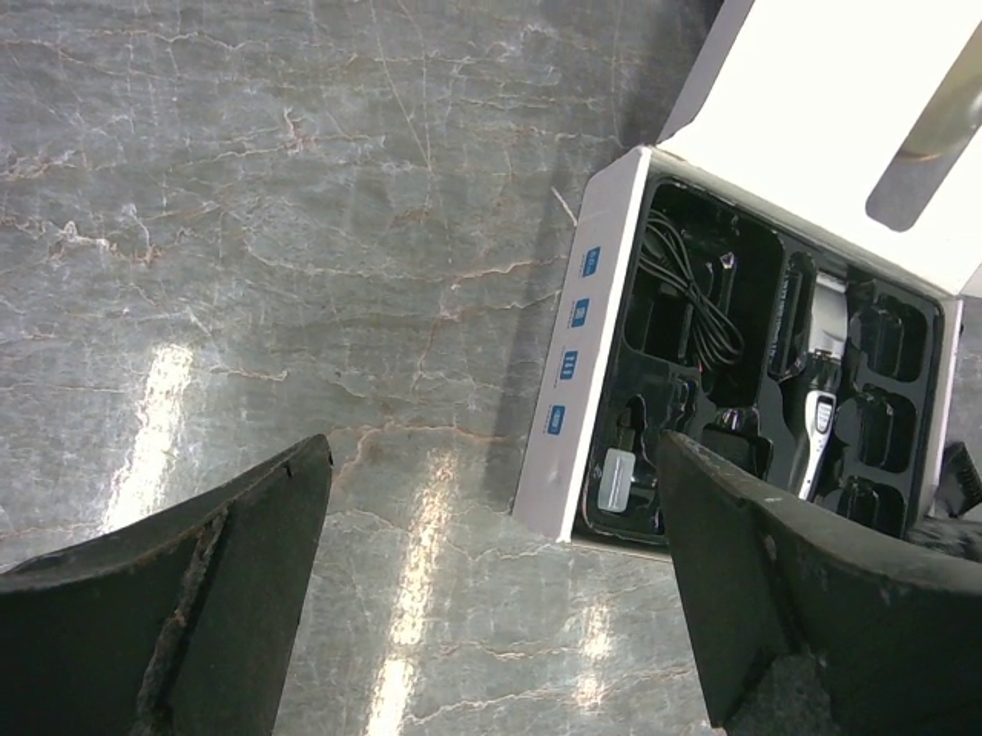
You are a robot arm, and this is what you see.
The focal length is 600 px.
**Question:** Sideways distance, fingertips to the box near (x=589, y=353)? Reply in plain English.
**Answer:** That's 5 cm right.

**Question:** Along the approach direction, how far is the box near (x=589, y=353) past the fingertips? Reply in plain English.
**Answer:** 12 cm ahead.

